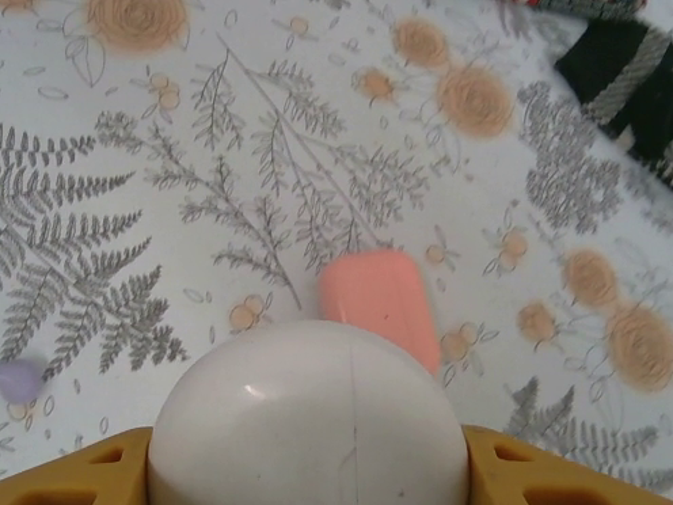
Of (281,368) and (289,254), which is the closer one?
(281,368)

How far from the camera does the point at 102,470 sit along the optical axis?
0.241ft

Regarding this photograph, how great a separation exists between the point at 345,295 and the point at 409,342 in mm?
32

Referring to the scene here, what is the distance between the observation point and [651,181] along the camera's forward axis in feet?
0.973

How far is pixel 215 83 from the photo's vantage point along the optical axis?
250 mm

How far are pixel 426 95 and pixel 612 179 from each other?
0.358 feet

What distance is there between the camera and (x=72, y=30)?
0.240 m

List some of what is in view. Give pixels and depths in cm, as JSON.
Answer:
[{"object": "closed salmon-pink case", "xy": [379, 302], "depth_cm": 21.8}, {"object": "white egg-shaped charging case", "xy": [307, 456], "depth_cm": 7.2}]

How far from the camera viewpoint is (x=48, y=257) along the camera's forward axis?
210mm

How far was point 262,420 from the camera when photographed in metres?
0.072

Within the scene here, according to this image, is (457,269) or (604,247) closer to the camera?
(457,269)

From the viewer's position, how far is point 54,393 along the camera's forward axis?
0.646 feet

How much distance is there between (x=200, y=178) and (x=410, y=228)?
9.9 centimetres

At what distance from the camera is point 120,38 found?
0.802 feet

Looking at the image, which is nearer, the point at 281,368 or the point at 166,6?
the point at 281,368

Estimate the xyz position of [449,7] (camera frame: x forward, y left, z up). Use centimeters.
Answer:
(29.7, -6.1, 13.3)

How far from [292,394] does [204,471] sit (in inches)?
0.63

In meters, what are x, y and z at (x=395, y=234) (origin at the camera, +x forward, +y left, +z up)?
(0.251, -0.027, 0.008)
